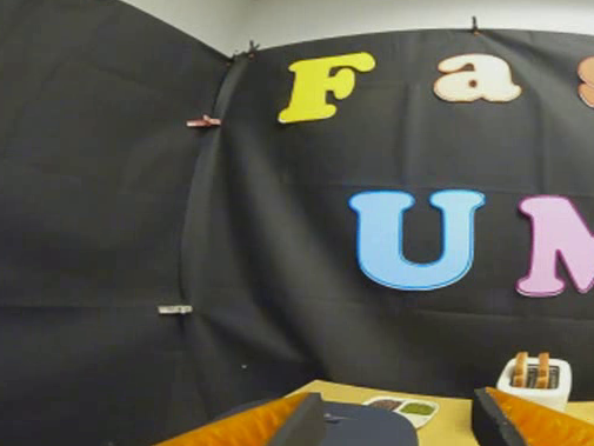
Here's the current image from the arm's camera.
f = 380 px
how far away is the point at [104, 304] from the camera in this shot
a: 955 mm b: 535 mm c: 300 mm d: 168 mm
a: 955 mm
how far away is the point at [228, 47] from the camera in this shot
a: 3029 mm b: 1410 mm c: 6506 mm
b: 1410 mm
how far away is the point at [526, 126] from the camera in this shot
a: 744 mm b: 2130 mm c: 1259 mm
a: 744 mm
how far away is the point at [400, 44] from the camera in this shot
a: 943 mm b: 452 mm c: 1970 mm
a: 943 mm
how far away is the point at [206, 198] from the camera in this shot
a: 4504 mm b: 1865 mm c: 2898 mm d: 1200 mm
d: 1200 mm
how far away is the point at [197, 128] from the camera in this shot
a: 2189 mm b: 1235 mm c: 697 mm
b: 1235 mm
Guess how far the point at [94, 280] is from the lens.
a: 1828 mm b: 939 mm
b: 939 mm
